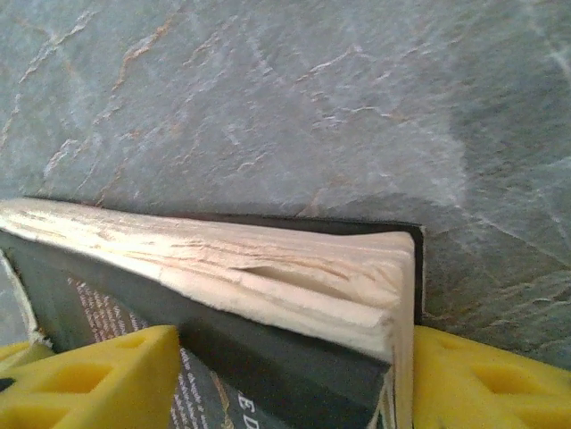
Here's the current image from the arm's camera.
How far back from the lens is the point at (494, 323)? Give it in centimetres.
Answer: Roughly 8.2 cm
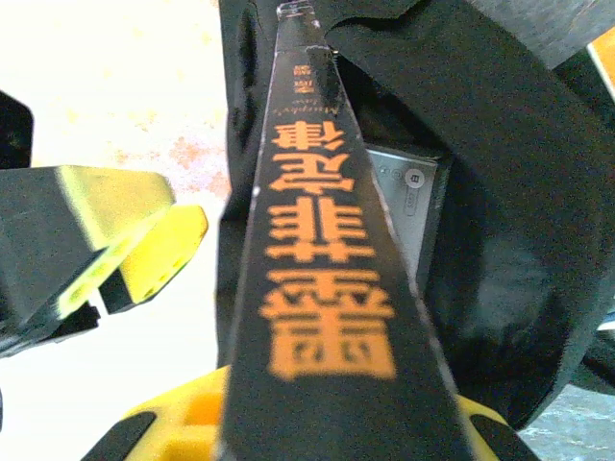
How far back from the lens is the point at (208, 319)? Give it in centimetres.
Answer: Roughly 73.3 cm
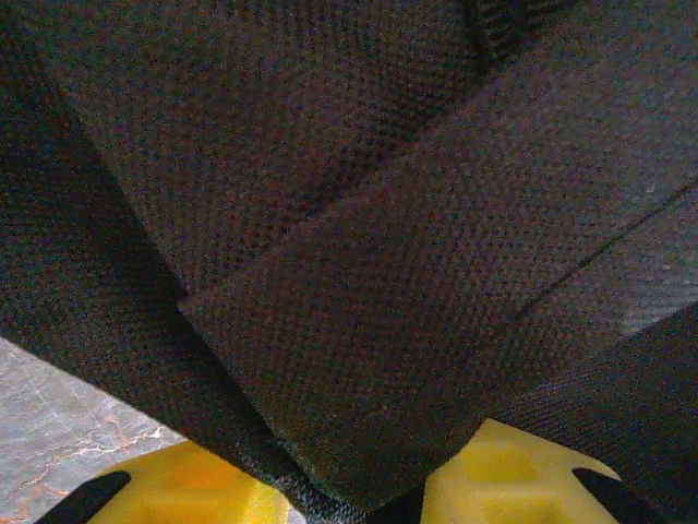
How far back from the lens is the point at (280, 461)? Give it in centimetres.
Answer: Roughly 6.1 cm
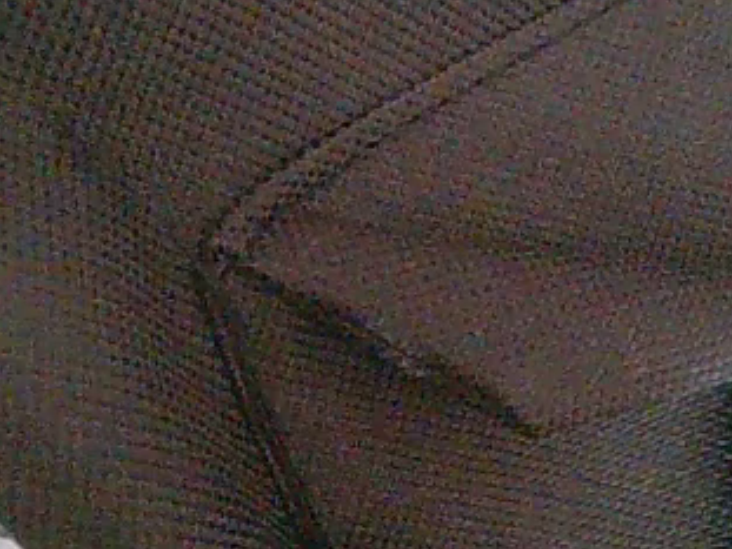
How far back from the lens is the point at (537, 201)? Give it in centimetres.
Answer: Roughly 12.5 cm
